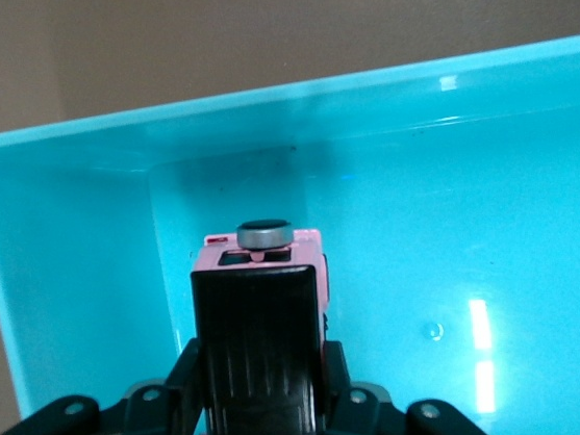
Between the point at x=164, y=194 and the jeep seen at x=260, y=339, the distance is 11 centimeters.
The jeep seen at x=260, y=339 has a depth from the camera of 13 centimeters.
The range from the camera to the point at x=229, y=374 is 14 centimeters.
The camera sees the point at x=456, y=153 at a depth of 19 centimeters.
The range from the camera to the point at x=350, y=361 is 21 centimeters.
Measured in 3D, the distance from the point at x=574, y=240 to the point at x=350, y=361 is 13 centimeters.
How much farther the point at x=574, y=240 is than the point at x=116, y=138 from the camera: 5 centimeters.
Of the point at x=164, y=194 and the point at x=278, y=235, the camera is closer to the point at x=278, y=235.
